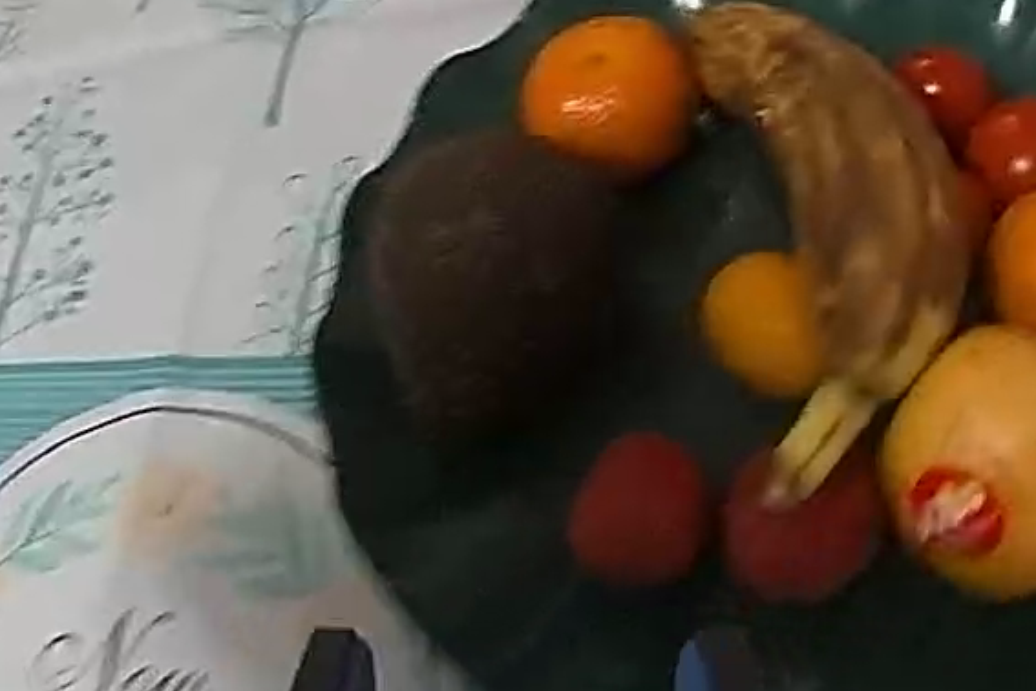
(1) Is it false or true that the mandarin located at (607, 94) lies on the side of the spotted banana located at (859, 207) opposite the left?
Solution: false
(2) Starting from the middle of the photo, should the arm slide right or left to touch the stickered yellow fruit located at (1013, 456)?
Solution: right
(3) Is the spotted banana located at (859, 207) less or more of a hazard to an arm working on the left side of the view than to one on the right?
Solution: less
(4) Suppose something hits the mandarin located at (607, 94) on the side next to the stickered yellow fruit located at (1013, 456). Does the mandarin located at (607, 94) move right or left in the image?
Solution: left
